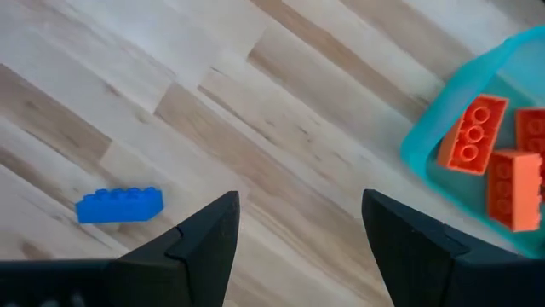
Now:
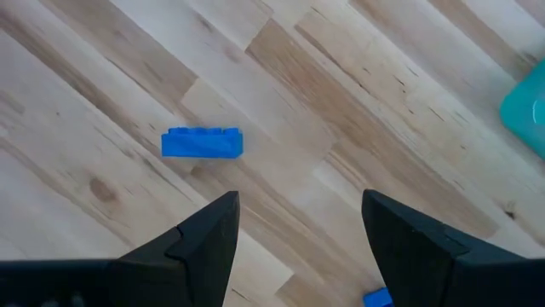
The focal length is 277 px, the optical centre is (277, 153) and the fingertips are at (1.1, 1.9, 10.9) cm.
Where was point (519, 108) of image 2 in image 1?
[417, 147]
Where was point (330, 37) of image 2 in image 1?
[233, 95]
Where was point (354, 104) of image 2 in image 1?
[263, 155]
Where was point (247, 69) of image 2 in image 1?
[158, 129]
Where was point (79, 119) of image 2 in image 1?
[8, 190]
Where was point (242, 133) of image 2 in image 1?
[161, 190]
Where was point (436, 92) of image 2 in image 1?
[339, 138]
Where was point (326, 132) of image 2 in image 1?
[240, 184]
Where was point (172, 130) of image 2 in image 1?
[88, 197]
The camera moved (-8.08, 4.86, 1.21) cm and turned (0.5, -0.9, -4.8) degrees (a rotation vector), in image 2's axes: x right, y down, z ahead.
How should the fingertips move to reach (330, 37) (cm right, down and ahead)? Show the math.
Match in image 1: (233, 95)
Lens distortion: small
Corrected for the turn = (233, 95) rotated by (-0.5, 0.9, 4.8) degrees = (242, 94)
Disparity in x = 242 - 330 = -88 px
Pixels from centre = 242 - 277 = -35 px
Depth = (focal length * move right - pixels from centre * move ahead) / disparity = (277 * (-8.08) - (-35) * 1.21) / (-88) = (-2238.16 - (-42.35)) / (-88) = -2195.81 / (-88) = 25.0 cm
Right of the camera = (x - centre x) * depth / focal length = (330 - 277) * 25.0 / 277 = 4.8 cm
Down from the camera = (y - centre y) * depth / focal length = (37 - 153) * 25.0 / 277 = -10.5 cm
Offset = (right, down, depth) - fingertips = (4.8, -10.5, 25.0) - (1.1, 1.9, 10.9) = (3.7, -12.4, 14.1) cm
Between the fingers? no
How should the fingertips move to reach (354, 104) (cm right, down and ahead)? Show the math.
Match in image 1: (263, 155)
Lens distortion: small
Corrected for the turn = (263, 155) rotated by (-0.5, 0.9, 4.8) degrees = (267, 156)
Disparity in x = 267 - 354 = -87 px
Pixels from centre = 267 - 277 = -10 px
Depth = (focal length * move right - pixels from centre * move ahead) / disparity = (277 * (-8.08) - (-10) * 1.21) / (-87) = (-2238.16 - (-12.1)) / (-87) = -2226.06 / (-87) = 25.6 cm
Right of the camera = (x - centre x) * depth / focal length = (354 - 277) * 25.6 / 277 = 7.1 cm
Down from the camera = (y - centre y) * depth / focal length = (104 - 153) * 25.6 / 277 = -4.5 cm
Offset = (right, down, depth) - fingertips = (7.1, -4.5, 25.6) - (1.1, 1.9, 10.9) = (6.0, -6.4, 14.7) cm
Between the fingers? no
